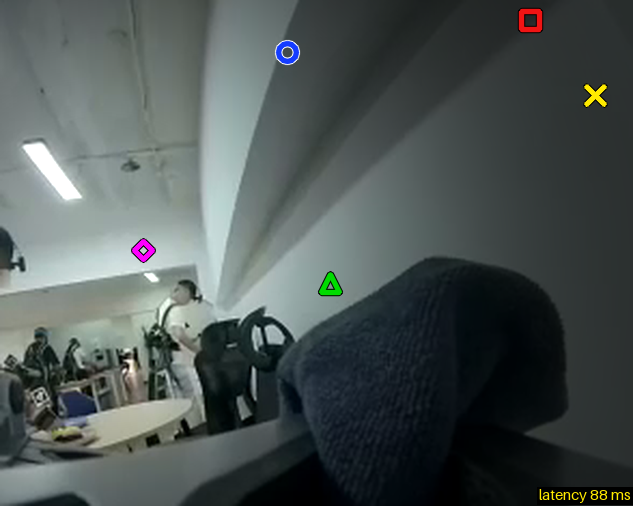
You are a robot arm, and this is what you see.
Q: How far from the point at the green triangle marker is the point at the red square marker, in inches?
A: 27.9
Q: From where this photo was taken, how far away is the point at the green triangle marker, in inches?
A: 33.4
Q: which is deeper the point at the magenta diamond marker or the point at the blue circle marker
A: point at the magenta diamond marker
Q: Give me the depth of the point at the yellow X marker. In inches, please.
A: 7.9
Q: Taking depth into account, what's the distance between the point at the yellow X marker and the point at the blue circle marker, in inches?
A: 16.8
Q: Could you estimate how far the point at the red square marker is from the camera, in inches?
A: 9.5
